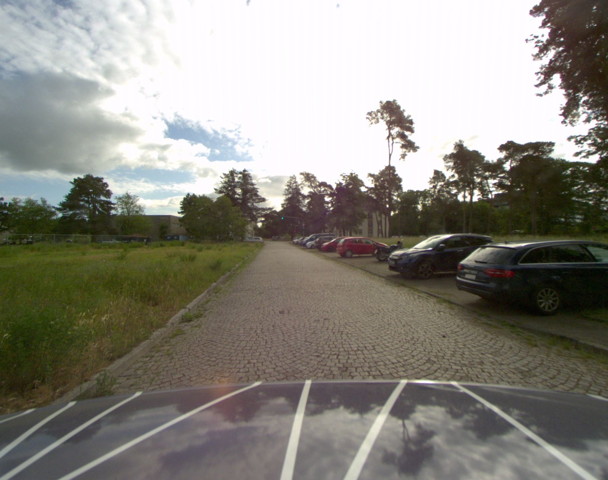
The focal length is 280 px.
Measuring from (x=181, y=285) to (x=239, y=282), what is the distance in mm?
3119

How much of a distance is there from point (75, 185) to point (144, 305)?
9033 centimetres

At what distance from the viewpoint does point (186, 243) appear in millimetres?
44246

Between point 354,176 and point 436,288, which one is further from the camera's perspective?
point 354,176

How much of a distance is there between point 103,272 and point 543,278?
1127 centimetres

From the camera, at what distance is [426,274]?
9.90m

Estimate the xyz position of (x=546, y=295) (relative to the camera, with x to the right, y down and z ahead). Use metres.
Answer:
(4.57, 1.04, 5.24)

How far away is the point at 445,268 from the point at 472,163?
2189 inches

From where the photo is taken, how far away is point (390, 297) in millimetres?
7688

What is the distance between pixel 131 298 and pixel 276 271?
7.36 m

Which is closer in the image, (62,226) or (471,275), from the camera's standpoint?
(471,275)

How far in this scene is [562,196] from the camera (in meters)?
47.8

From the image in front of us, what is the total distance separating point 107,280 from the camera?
7.87 meters

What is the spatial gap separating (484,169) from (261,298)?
61895 mm

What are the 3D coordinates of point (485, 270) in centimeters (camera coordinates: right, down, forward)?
(372, 63, 574)

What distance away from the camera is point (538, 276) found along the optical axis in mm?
5208

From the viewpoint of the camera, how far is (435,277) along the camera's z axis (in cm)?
1089

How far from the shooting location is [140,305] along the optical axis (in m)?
6.53

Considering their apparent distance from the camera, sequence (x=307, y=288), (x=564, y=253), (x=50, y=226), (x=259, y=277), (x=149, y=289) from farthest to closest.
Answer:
(x=50, y=226), (x=259, y=277), (x=307, y=288), (x=149, y=289), (x=564, y=253)

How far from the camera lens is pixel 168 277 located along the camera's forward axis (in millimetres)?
8060

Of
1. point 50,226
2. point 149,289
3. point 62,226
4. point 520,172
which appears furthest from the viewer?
point 50,226

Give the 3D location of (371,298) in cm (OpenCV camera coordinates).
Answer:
(186, 158, 768)

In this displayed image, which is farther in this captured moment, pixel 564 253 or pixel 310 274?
pixel 310 274
